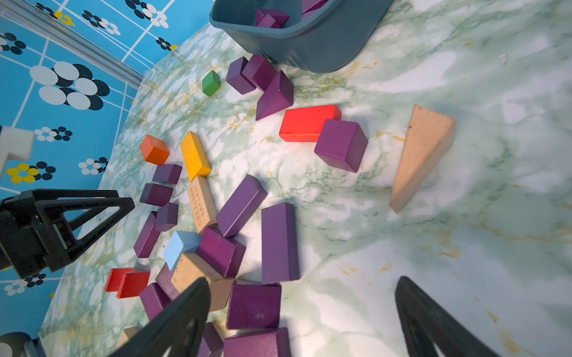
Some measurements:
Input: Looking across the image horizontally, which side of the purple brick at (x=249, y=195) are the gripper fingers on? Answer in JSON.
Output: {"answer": "right"}
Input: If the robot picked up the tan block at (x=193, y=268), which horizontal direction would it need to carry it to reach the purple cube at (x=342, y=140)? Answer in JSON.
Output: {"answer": "right"}
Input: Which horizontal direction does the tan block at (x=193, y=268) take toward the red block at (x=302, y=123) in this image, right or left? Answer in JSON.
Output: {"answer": "right"}
